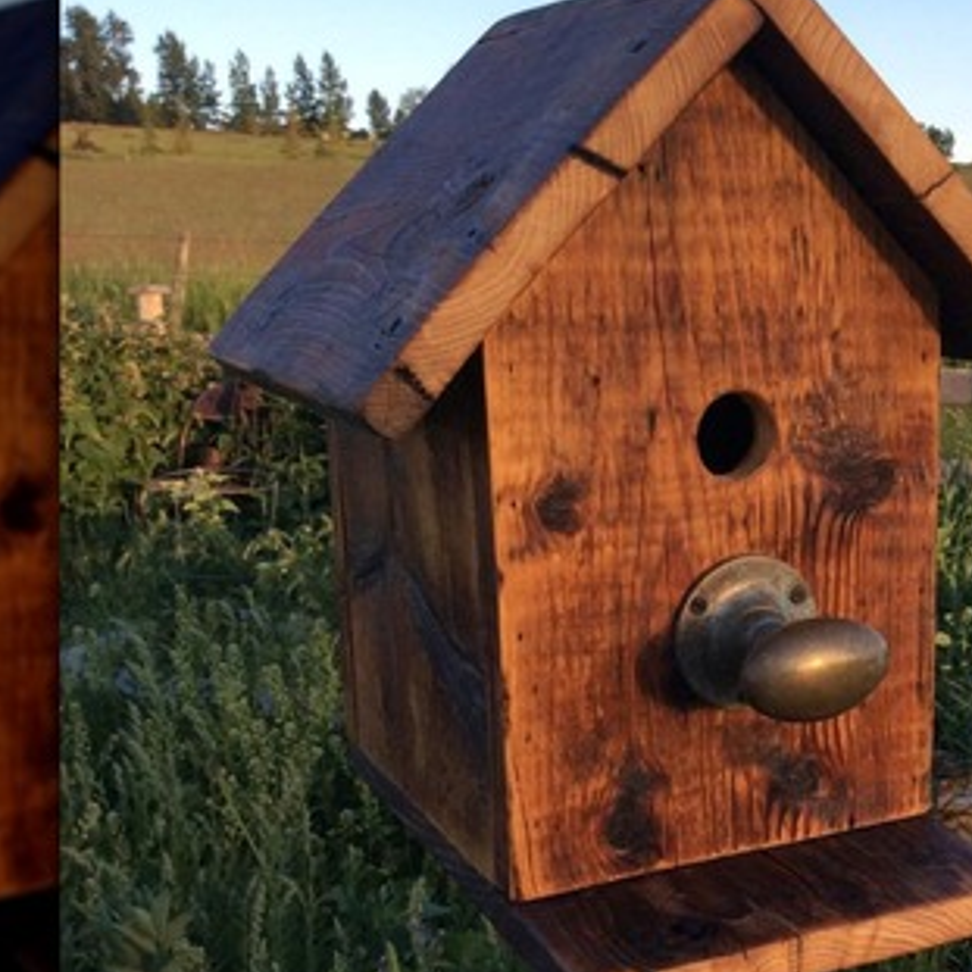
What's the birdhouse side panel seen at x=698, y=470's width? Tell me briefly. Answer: roughly 16.6 cm
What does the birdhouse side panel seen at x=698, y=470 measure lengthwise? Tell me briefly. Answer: Approximately 30.5 cm.
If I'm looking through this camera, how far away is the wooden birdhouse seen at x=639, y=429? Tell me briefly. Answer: Maybe 92.8 cm.
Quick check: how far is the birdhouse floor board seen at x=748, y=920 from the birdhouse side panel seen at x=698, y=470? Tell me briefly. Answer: ~17.3 cm
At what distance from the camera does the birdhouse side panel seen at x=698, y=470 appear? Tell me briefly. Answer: The camera is 94.8 cm from the birdhouse side panel seen at x=698, y=470.
